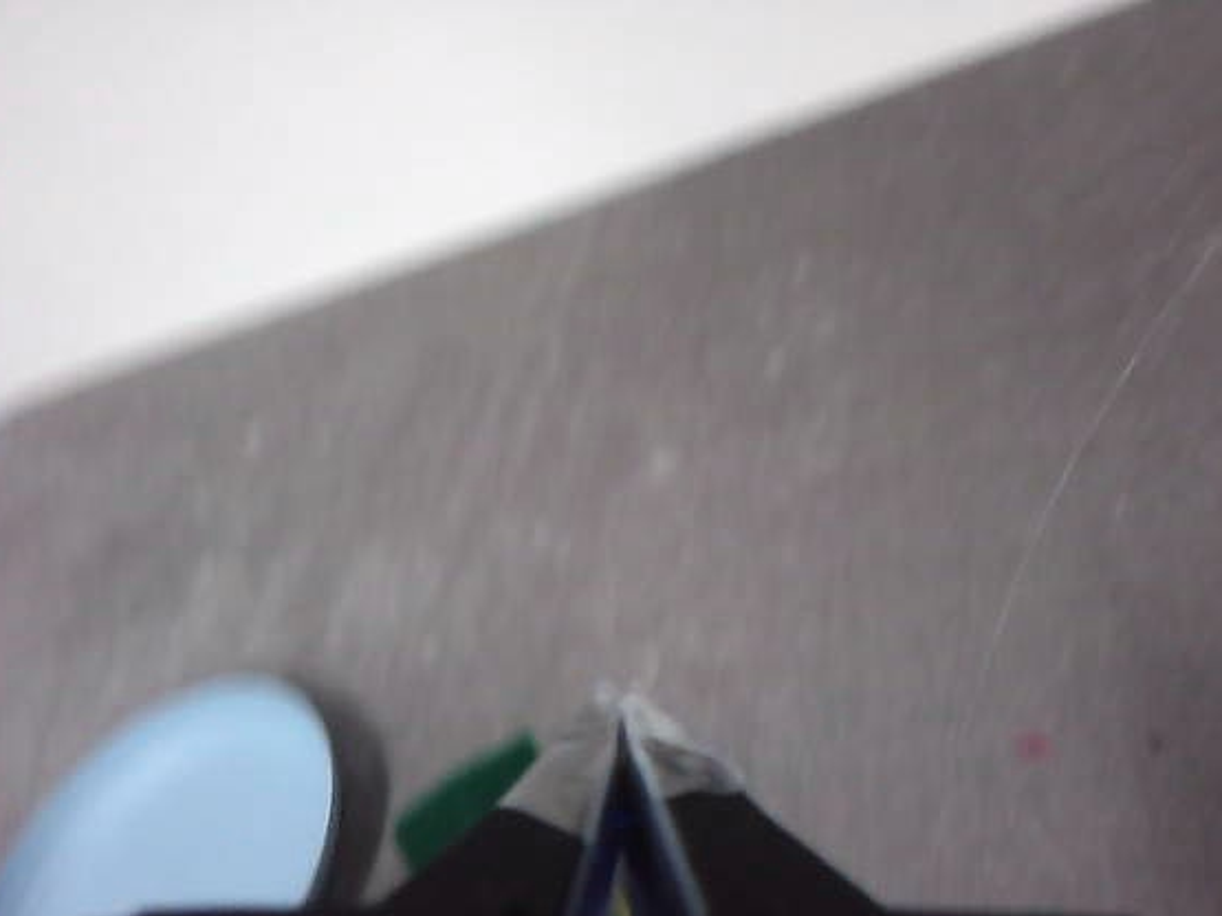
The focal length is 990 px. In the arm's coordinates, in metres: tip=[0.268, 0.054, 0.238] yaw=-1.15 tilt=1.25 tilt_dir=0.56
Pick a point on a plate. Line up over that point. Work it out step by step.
Plate: at (155, 826)
Going straight down, the gripper lands: below the picture
Error right in the picture ≈ -0.336 m
Error up in the picture ≈ 0.190 m
Picture right, in the arm's axes = (cos(yaw), sin(yaw)) = (cos(-1.15), sin(-1.15)) = (0.408, -0.913)
Picture up, in the arm's axes = (-sin(yaw), cos(yaw)) = (0.913, 0.408)
Move = error right · picture right + error up · picture up = -0.336 · (0.408, -0.913) + 0.190 · (0.913, 0.408) = (0.036, 0.384) m
Target = tip + move = (0.268, 0.054) + (0.036, 0.384) = (0.304, 0.438) m
Length of the move = √(0.036² + 0.384²) = 0.386 m
Already lined up (within 0.02 m)? 0.386 ≥ 0.02, so no
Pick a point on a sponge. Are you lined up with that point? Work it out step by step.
Sponge: at (463, 798)
Going straight down, the gripper lands: below the picture
Error right in the picture ≈ -0.143 m
Error up in the picture ≈ 0.139 m
Picture right, in the arm's axes = (cos(yaw), sin(yaw)) = (cos(-1.15), sin(-1.15)) = (0.408, -0.913)
Picture up, in the arm's axes = (-sin(yaw), cos(yaw)) = (0.913, 0.408)
Move = error right · picture right + error up · picture up = -0.143 · (0.408, -0.913) + 0.139 · (0.913, 0.408) = (0.069, 0.187) m
Target = tip + move = (0.268, 0.054) + (0.069, 0.187) = (0.337, 0.241) m
Length of the move = √(0.069² + 0.187²) = 0.199 m
Lined up (within 0.02 m)? 0.199 ≥ 0.02, so no
